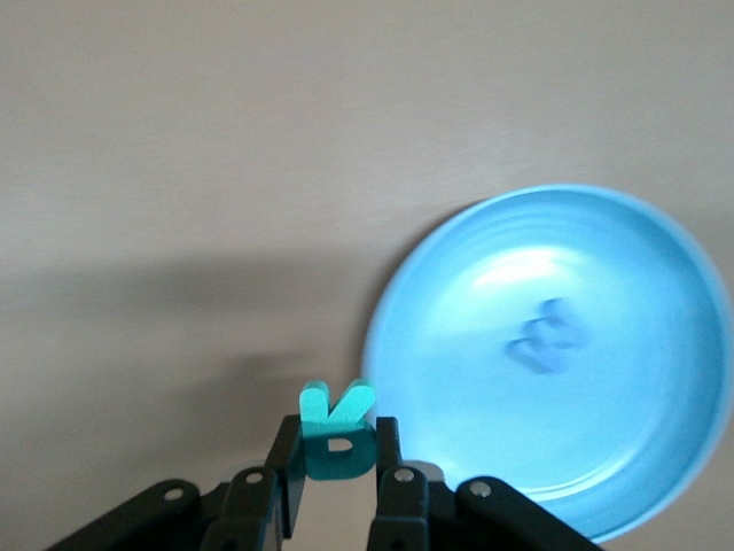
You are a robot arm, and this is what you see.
[request] Determine whether the blue plate near (643, 287) is located at a distance greater than 50 cm from the camera. Return a boolean.
[reply] False
[request] From this vantage point, how far off is the spot at (307, 93)?
[reply] About 23.7 cm.
[request] Work out how far the spot at (40, 465) is from the camera's viewpoint.
[reply] About 24.3 cm.
